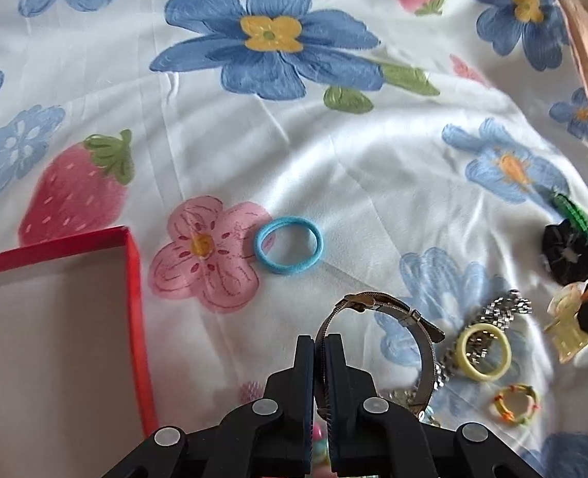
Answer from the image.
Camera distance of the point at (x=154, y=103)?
About 25.5 centimeters.

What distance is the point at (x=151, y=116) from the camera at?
Maybe 24.5 centimeters.

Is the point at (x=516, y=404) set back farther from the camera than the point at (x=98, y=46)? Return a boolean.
false

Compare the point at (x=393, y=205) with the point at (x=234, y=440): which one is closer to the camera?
Looks like the point at (x=234, y=440).

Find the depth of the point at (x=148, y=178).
Roughly 21.2 centimeters.

